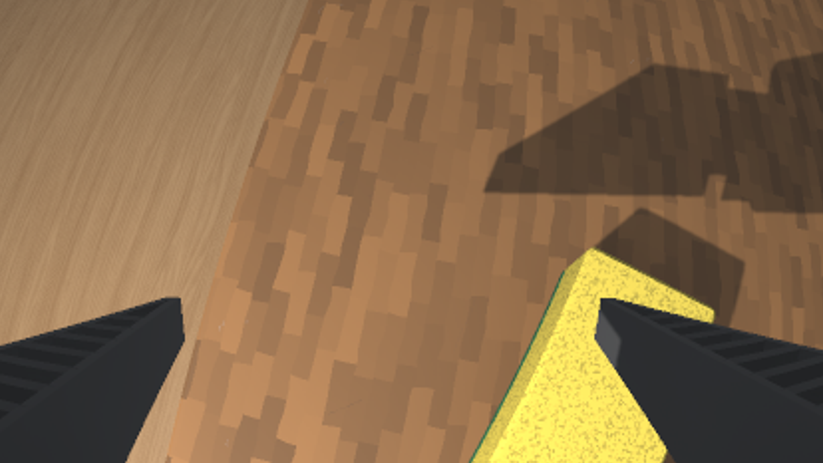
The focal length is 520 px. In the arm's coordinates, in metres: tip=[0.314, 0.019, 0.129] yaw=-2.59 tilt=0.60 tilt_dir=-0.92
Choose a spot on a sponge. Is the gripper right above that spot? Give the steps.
Sponge: pixel (579, 406)
Spot straight below the gripper: (393, 360)
Error right in the image ≈ 0.067 m
Error up in the image ≈ -0.023 m
Image right, in the arm's axes = (cos(yaw), sin(yaw)) = (cos(-2.59), sin(-2.59)) = (-0.852, -0.524)
Image up, in the arm's axes = (-sin(yaw), cos(yaw)) = (0.524, -0.852)
Move = error right × image right + error up × image up = 0.067 × (-0.852, -0.524) + (-0.023) × (0.524, -0.852) = (-0.069, -0.016) m
Goal = tip + move = (0.314, 0.019) + (-0.069, -0.016) = (0.245, 0.003) m
Length of the move = √((-0.069)² + (-0.016)²) = 0.071 m
Lined up (within 0.02 m)? 0.071 ≥ 0.02, so no
